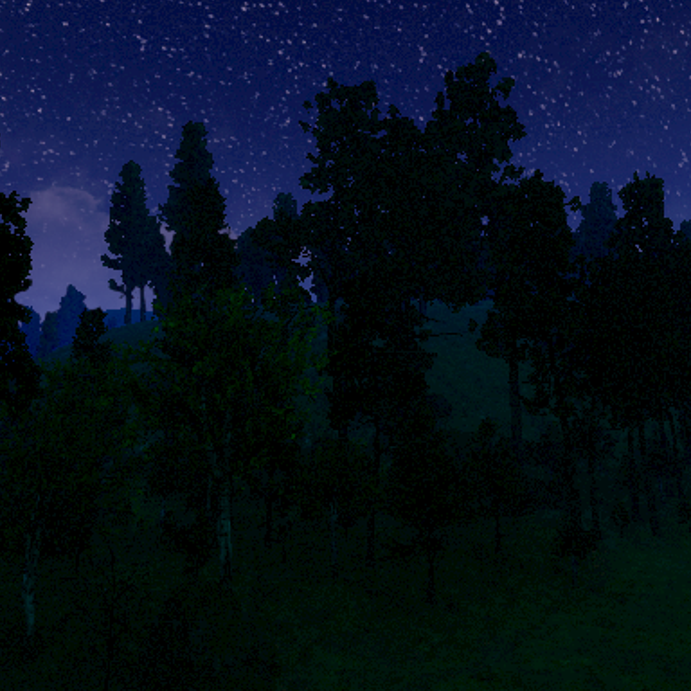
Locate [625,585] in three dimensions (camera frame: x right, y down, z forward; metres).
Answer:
(23.09, 19.14, 49.18)

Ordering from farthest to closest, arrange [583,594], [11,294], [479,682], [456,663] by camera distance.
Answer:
[583,594] > [11,294] > [456,663] > [479,682]

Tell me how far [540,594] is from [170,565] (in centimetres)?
3039

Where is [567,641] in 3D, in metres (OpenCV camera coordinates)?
(14.86, 19.06, 40.51)

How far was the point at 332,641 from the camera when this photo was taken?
41027mm

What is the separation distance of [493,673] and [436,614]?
311 inches

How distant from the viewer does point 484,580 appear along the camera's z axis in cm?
4924

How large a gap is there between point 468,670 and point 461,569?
13958mm

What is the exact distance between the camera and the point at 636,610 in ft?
147

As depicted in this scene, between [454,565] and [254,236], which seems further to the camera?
[254,236]

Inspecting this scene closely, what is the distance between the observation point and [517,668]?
37135 mm

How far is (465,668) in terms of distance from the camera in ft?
124

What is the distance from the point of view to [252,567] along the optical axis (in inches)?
1999

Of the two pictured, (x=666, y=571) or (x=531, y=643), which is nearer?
(x=531, y=643)

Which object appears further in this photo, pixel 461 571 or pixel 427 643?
pixel 461 571

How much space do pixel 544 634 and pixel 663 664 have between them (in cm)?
771

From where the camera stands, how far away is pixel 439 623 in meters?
43.2

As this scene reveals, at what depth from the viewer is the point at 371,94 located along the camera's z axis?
239ft

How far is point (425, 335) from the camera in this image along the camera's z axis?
231 ft

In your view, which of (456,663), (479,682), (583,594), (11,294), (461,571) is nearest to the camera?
(479,682)

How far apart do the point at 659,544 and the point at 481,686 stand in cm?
3384

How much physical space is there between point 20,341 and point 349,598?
29.4 m

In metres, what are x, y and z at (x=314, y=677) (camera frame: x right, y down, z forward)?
(-1.61, 18.84, 37.15)
